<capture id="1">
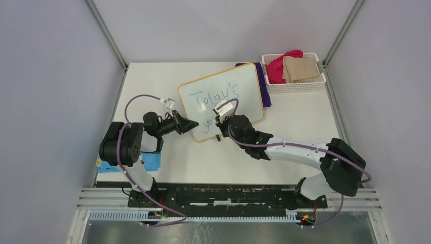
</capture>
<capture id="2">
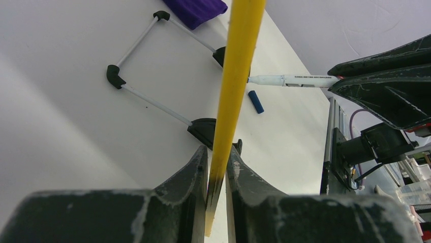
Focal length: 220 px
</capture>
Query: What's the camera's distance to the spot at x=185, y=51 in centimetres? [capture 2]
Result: Depth: 31.6 centimeters.
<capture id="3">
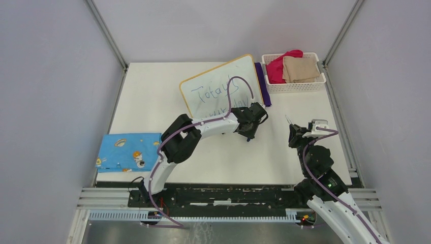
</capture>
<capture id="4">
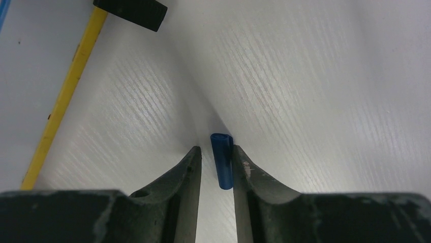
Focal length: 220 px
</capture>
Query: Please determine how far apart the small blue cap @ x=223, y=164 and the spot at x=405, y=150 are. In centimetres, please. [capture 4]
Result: Roughly 14.2 centimeters.
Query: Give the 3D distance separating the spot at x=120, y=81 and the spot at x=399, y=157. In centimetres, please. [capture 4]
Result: The distance is about 21.0 centimeters.
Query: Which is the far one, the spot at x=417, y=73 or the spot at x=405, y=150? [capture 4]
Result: The spot at x=405, y=150 lies farther out.
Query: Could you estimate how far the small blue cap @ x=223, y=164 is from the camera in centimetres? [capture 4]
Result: Around 14.9 centimeters.
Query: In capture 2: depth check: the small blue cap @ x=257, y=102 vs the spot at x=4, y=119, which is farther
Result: The small blue cap @ x=257, y=102.
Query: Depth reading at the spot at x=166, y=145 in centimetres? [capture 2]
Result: 22.8 centimeters.
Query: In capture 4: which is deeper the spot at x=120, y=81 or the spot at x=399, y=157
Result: The spot at x=399, y=157 lies farther out.
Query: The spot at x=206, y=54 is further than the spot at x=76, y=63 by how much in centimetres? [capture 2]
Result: Roughly 15.0 centimeters farther from the camera.
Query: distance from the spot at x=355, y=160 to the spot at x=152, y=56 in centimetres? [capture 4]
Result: roughly 16.3 centimeters
